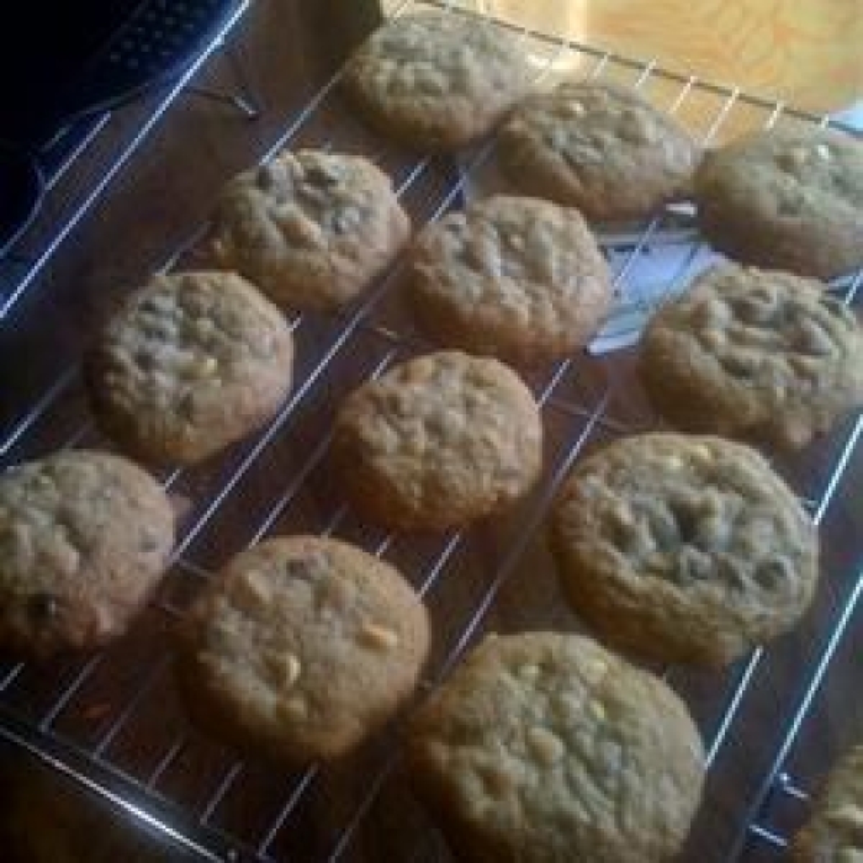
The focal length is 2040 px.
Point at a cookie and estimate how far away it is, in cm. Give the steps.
Position in the image: (683, 548)
Edges: (554, 511), (813, 586)
Span in pixels = sqrt((813 - 554)**2 + (586 - 511)**2) = 270 px
True span ~ 7.3 cm
Distance = focal length * true span / span in pixels = 2040 * 7.3 / 270 = 55.2 cm
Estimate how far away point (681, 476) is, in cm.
56.7
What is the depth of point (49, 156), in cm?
63.2
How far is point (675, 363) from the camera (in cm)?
59.1
